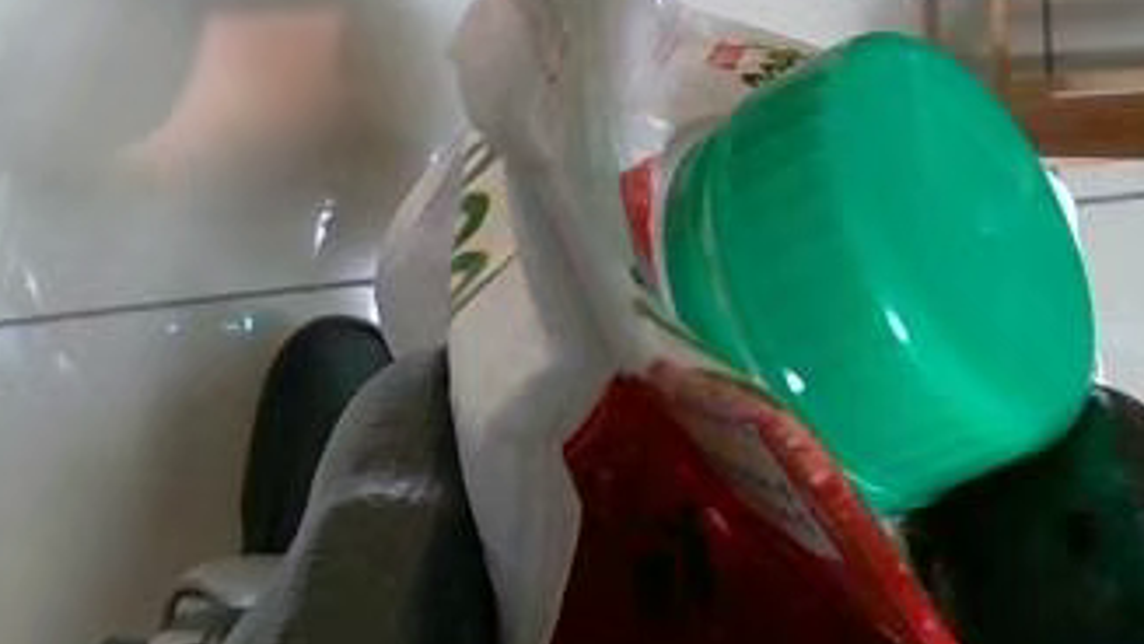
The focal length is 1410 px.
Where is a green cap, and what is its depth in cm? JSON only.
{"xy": [872, 250], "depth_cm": 7.2}
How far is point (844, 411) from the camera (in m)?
0.073
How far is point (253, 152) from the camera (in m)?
0.616
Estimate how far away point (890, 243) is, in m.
0.072
